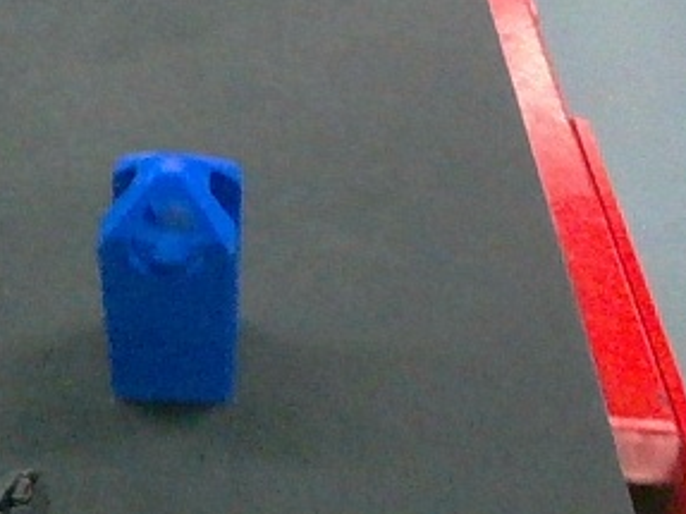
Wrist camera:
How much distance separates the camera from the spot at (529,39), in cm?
62.3 cm.

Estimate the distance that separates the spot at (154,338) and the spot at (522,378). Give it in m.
0.153 m.

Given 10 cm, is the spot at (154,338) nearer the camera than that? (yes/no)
No.

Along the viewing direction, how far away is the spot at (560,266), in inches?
17.8 in.

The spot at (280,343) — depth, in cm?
39.8 cm.

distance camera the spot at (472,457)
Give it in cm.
36.3 cm.

